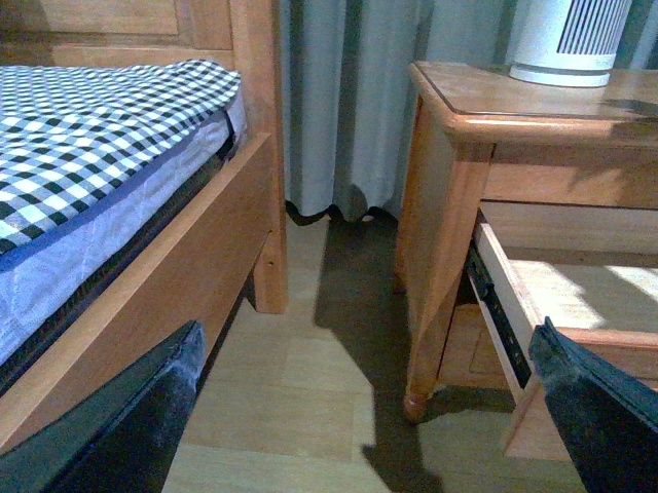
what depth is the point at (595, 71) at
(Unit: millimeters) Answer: Around 522 mm.
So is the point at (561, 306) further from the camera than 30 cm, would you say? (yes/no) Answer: Yes.
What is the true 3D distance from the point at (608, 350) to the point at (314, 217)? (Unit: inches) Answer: Around 38.6 in.
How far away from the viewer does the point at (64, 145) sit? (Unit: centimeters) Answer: Around 29.4 cm.
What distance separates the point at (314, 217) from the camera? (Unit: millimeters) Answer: Around 1215 mm.
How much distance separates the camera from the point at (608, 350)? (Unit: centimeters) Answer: Around 27.9 cm.
